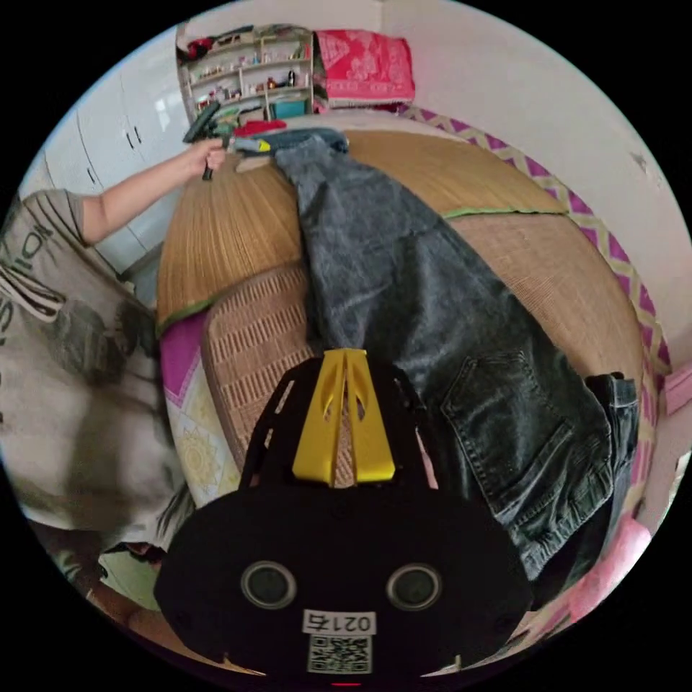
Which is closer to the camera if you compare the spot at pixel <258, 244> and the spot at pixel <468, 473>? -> the spot at pixel <468, 473>
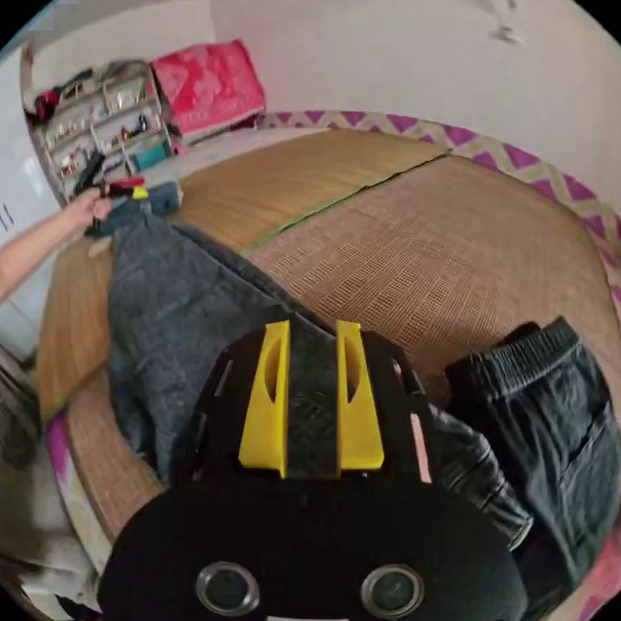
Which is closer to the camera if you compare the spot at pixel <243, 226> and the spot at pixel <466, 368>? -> the spot at pixel <466, 368>
